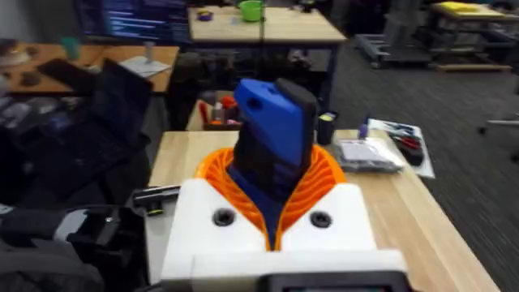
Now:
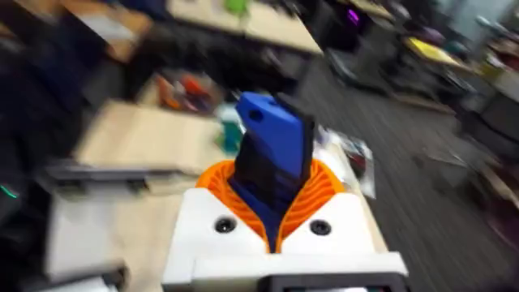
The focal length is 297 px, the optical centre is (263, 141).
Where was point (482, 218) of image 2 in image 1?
out of view
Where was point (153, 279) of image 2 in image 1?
hidden
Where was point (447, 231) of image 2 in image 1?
out of view
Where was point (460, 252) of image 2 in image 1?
out of view
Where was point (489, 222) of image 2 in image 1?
out of view
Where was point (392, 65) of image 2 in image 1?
[428, 34]
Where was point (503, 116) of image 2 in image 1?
out of view
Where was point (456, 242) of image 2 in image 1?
out of view
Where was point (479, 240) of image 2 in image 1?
out of view
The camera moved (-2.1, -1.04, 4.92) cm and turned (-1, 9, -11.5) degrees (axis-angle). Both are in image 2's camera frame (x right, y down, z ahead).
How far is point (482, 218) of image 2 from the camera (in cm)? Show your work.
Same point in image 1: out of view, so can't triangulate
Depth ~ 229.2 cm
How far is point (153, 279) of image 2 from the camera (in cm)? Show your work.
Same point in image 1: hidden, so can't triangulate
Depth ~ 51.9 cm
